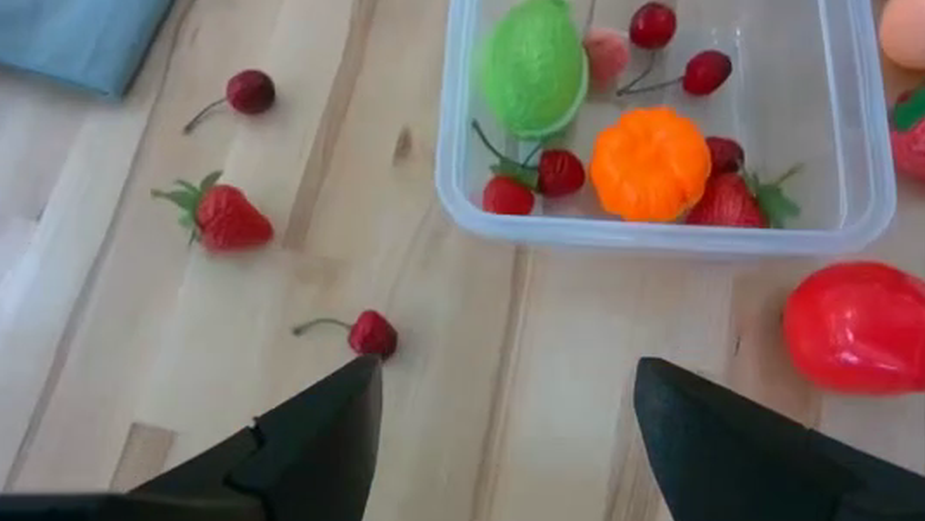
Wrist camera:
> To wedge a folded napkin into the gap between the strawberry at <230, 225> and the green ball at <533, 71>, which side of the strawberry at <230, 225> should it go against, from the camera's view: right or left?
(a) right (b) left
(a)
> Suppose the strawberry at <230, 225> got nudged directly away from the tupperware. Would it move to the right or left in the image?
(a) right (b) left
(b)
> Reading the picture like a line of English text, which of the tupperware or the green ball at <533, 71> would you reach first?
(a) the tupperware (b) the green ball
(b)
